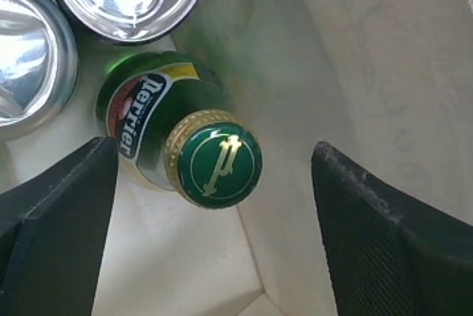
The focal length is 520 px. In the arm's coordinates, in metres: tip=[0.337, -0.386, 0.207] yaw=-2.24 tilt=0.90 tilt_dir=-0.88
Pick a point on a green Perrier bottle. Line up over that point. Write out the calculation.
Green Perrier bottle: at (164, 106)
Where the gripper would land: (210, 151)
Offset right in the image ≈ -0.006 m
Offset up in the image ≈ 0.011 m
Image right, in the arm's axes = (cos(yaw), sin(yaw)) = (cos(-2.24), sin(-2.24)) = (-0.620, -0.784)
Image up, in the arm's axes = (-sin(yaw), cos(yaw)) = (0.784, -0.620)
Move = offset right × image right + offset up × image up = -0.006 × (-0.620, -0.784) + 0.011 × (0.784, -0.620) = (0.012, -0.002) m
New position = tip + move = (0.337, -0.386) + (0.012, -0.002) = (0.349, -0.388) m
Distance to move = √(0.012² + (-0.002)²) = 0.012 m
Lined up to begin with (within 0.02 m)? 0.012 < 0.02, so yes
